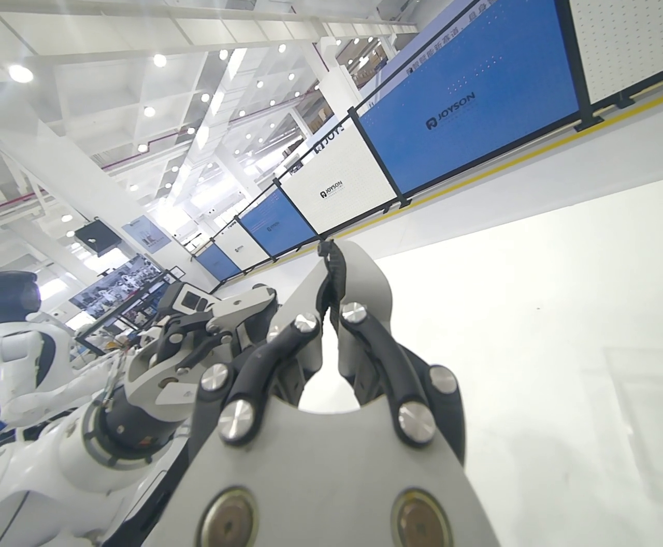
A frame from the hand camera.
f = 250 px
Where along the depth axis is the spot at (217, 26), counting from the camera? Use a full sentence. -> The z-distance from the camera to the spot at (217, 26) is 15.6 ft.
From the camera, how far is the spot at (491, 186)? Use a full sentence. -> The range from the camera to the spot at (491, 186) is 5.9 ft.
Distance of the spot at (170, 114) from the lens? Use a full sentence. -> The spot at (170, 114) sits 18.2 ft from the camera.
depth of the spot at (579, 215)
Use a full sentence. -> Along the camera's viewing axis, the spot at (579, 215) is 1.2 ft out.
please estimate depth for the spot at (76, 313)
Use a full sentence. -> The spot at (76, 313) sits 13.6 ft from the camera.
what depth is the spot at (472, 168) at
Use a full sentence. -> The spot at (472, 168) appears at a camera distance of 7.0 ft.
